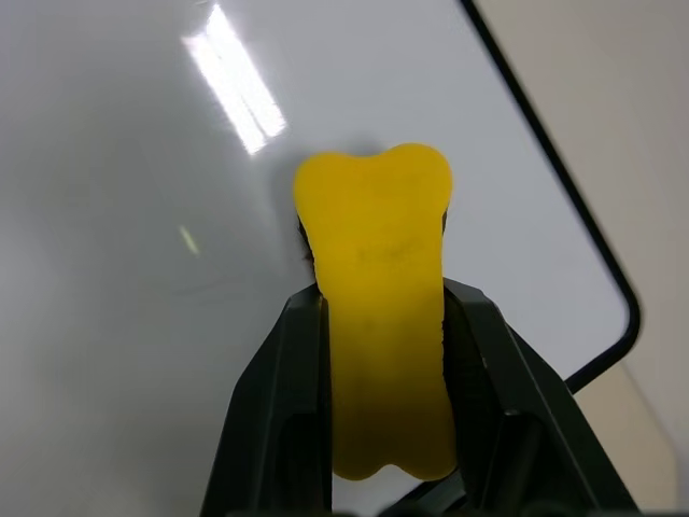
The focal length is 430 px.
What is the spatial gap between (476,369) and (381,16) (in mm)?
99

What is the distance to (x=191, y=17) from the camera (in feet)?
0.351

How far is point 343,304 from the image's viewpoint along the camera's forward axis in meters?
0.085

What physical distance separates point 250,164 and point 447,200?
0.169 feet

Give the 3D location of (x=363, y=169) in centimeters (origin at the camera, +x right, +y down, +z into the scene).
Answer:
(0.5, -1.9, 9.3)

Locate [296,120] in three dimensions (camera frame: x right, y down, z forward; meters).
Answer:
(-0.011, -0.037, 0.114)

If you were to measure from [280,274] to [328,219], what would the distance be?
29mm

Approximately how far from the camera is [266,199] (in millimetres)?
112

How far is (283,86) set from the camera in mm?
113

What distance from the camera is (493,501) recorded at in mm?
69

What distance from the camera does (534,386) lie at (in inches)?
2.57

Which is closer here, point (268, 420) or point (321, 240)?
point (268, 420)

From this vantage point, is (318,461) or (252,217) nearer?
(318,461)

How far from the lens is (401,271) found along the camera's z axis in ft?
0.283

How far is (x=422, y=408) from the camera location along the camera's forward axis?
0.085 metres

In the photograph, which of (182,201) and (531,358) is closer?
(531,358)

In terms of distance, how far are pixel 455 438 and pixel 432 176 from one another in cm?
5.4

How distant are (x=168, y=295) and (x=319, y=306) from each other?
44mm

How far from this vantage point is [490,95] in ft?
0.410

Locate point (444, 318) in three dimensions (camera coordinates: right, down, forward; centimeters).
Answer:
(2.2, 1.2, 8.8)

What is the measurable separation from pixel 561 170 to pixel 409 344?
3.32 inches
